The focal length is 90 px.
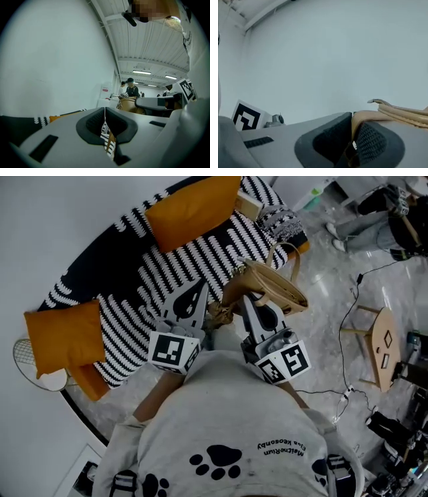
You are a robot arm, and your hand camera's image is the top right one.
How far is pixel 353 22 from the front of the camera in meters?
0.76

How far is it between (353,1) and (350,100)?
114.8cm

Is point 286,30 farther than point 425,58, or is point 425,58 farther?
point 286,30

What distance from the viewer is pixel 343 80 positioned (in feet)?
2.51

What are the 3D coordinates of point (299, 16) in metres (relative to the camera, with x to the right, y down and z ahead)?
(-0.367, -0.865, 1.042)

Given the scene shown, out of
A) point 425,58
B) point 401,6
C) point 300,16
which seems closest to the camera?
point 425,58

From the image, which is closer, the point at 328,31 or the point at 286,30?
the point at 328,31

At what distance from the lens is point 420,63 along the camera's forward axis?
1.616 feet

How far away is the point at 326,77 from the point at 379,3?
43.24 inches

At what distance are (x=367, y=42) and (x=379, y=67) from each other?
0.896ft

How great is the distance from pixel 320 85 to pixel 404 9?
1314mm

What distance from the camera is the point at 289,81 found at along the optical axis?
978 mm

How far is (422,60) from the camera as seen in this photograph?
47.7 centimetres

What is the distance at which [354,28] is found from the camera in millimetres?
759

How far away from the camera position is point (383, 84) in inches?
24.90

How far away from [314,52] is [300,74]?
0.26m

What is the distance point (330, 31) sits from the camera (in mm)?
855

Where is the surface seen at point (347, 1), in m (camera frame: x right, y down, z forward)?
(0.230, -1.025, 0.813)

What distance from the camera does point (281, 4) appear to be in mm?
1163

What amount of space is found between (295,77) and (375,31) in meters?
0.94

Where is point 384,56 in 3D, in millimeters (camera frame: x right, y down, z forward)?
(533, -234, 637)

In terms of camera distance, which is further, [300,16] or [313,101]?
[300,16]

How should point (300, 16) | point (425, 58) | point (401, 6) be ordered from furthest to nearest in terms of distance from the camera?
1. point (300, 16)
2. point (401, 6)
3. point (425, 58)
